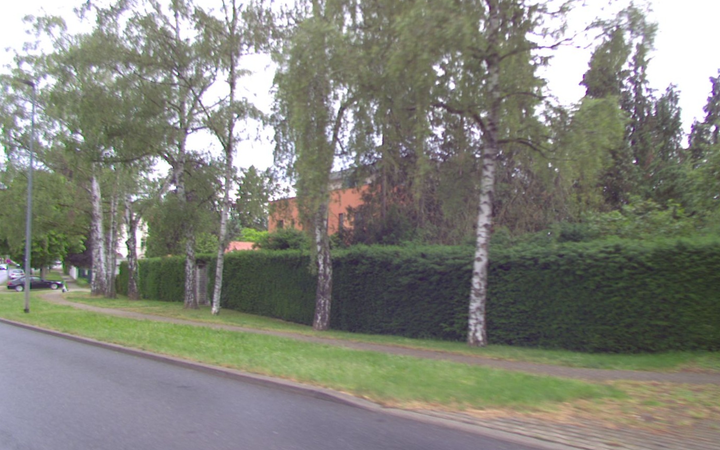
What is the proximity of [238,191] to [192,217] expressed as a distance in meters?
4.48

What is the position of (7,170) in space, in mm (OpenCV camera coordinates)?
(-23152, -3361, 37000)

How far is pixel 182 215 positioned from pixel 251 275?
3700mm

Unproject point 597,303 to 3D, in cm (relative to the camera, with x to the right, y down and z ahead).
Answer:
(565, 181, 1201)

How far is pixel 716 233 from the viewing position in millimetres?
12448

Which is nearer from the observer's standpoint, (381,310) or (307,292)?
(381,310)

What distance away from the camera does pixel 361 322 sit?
17788mm

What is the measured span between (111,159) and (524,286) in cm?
1727

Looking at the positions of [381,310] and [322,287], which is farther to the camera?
[322,287]

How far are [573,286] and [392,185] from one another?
13.5 metres

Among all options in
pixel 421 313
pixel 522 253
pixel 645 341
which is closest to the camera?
pixel 645 341

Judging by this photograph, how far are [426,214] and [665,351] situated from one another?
12.4 meters

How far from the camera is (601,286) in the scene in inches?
473

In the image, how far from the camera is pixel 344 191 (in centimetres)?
1651

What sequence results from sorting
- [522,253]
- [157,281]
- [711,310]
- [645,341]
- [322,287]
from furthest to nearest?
[157,281], [322,287], [522,253], [645,341], [711,310]

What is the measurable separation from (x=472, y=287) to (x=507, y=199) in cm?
919

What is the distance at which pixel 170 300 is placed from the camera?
31.3m

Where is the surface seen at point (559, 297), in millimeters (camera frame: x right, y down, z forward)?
(4965, 1756, 12618)

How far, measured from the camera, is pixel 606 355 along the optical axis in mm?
11428

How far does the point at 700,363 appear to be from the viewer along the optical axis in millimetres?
8985

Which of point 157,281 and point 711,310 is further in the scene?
point 157,281

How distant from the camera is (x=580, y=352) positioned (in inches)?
478

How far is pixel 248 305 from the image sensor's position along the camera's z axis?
23.1 m
